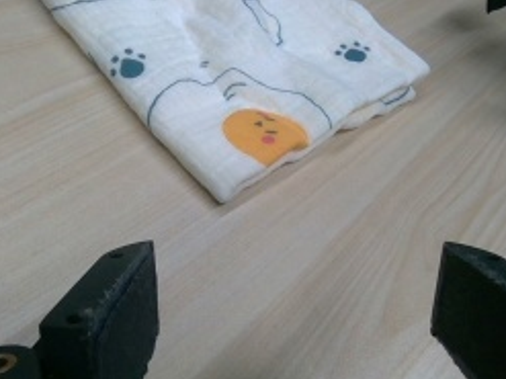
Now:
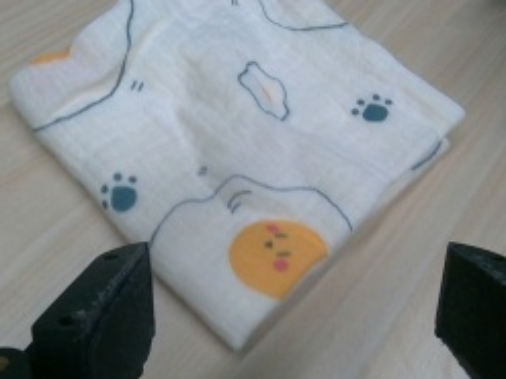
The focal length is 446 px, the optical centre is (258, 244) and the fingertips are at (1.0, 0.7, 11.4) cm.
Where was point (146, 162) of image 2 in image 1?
[155, 47]
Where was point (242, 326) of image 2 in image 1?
[230, 178]
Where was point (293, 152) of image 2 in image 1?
[285, 64]
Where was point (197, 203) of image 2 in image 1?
[198, 84]
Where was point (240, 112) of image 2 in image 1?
[242, 23]
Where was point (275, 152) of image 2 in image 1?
[270, 60]
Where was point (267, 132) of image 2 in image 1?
[264, 44]
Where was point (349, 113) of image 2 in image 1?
[333, 53]
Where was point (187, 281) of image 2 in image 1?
[182, 136]
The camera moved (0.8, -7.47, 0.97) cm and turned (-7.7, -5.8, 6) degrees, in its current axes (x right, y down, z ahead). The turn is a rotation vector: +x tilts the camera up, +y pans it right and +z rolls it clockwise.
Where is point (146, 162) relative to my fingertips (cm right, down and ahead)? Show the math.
In image 1: (155, 47)
Lens distortion: small
Corrected for the turn = (155, 47) rotated by (7.7, 5.8, -6) degrees = (172, -14)
Shift in y = -14 - 162 = -176 px
Pixels from centre = -14 - 244 = -258 px
Depth = (focal length · move down - pixels from centre · move ahead) / shift = (446 · (-7.47) - (-258) · 0.97) / (-176) = (-3331.62 - (-250.26)) / (-176) = -3081.36 / (-176) = 17.5 cm
Right of the camera = (x - centre x) · depth / focal length = (146 - 258) · 17.5 / 446 = -4.4 cm
Down from the camera = (y - centre y) · depth / focal length = (162 - 244) · 17.5 / 446 = -3.2 cm
Offset = (right, down, depth) - fingertips = (-4.4, -3.2, 17.5) - (1.0, 0.7, 11.4) = (-5.4, -3.9, 6.1) cm
Would the fingertips close on that exact spot? no
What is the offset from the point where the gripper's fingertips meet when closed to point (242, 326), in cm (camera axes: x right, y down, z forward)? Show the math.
In image 1: (230, 178)
Lens distortion: small
Corrected for the turn = (230, 178) rotated by (7.7, 5.8, -6) degrees = (265, 116)
Shift in y = 116 - 326 = -210 px
Pixels from centre = 116 - 244 = -128 px
Depth = (focal length · move down - pixels from centre · move ahead) / shift = (446 · (-7.47) - (-128) · 0.97) / (-210) = (-3331.62 - (-124.16)) / (-210) = -3207.46 / (-210) = 15.3 cm
Right of the camera = (x - centre x) · depth / focal length = (242 - 258) · 15.3 / 446 = -0.5 cm
Down from the camera = (y - centre y) · depth / focal length = (326 - 244) · 15.3 / 446 = 2.8 cm
Offset = (right, down, depth) - fingertips = (-0.5, 2.8, 15.3) - (1.0, 0.7, 11.4) = (-1.5, 2.1, 3.9) cm
Would the fingertips close on that exact spot? no
